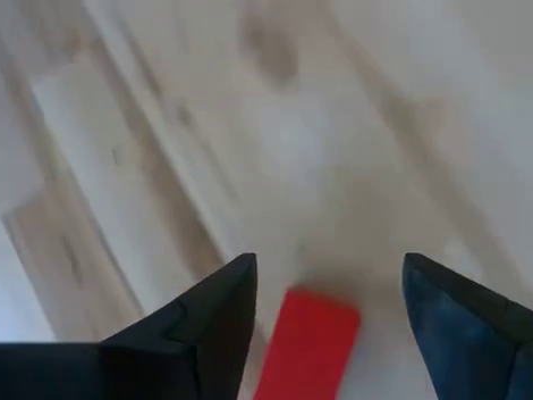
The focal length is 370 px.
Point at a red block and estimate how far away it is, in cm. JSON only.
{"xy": [306, 349], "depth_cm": 14.6}
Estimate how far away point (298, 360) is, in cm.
14.6
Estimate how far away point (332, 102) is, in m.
0.160
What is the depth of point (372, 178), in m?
0.155
